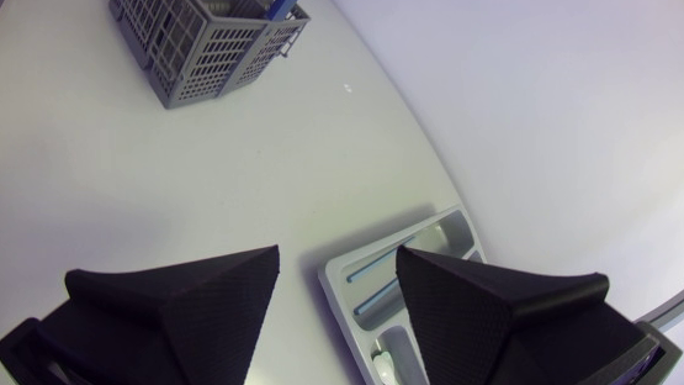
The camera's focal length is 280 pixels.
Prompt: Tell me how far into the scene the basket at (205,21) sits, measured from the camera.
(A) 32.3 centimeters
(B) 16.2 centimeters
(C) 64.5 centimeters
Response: B

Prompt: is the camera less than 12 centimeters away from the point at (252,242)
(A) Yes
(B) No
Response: B

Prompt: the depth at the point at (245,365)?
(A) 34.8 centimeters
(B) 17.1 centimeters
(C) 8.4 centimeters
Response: C

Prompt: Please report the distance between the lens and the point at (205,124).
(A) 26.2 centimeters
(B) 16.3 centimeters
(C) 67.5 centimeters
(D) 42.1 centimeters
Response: A

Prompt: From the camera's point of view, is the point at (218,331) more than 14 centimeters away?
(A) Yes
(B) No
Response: B

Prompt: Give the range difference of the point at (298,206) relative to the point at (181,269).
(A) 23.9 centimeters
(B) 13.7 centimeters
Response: A

